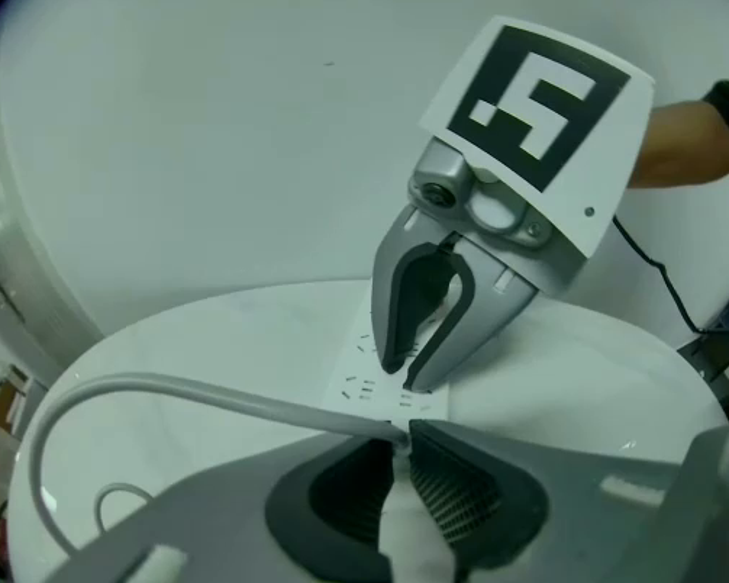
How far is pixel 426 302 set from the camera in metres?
0.162

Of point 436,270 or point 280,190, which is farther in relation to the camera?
point 280,190

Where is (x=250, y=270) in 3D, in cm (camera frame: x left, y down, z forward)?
(16.7, -3.2, 30.9)

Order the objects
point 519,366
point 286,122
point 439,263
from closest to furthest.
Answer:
point 439,263 → point 519,366 → point 286,122

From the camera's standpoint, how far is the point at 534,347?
0.590 ft

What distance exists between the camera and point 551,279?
9.2cm

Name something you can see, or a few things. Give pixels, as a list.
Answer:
- white plug (413, 548)

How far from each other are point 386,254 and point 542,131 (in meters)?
0.113

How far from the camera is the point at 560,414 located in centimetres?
12.7

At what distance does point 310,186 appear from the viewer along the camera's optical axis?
9.48 inches

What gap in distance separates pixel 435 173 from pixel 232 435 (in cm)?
24.3

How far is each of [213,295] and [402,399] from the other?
0.346 meters

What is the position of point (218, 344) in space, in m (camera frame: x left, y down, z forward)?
(0.179, 0.060, 0.241)

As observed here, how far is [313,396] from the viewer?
17.9 cm

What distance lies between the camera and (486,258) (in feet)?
0.361

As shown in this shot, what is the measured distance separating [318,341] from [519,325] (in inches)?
8.79

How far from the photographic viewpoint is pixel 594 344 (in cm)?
16.6

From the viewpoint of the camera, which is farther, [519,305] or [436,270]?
[436,270]
